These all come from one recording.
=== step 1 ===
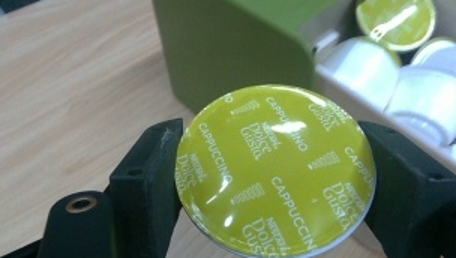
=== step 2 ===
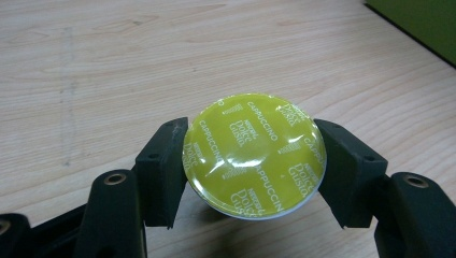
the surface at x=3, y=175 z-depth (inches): 5
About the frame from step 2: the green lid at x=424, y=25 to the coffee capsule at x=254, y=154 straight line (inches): 9
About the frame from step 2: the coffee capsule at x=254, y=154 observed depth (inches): 3
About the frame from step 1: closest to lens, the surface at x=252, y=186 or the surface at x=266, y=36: surface at x=252, y=186
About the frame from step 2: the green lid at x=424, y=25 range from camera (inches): 8
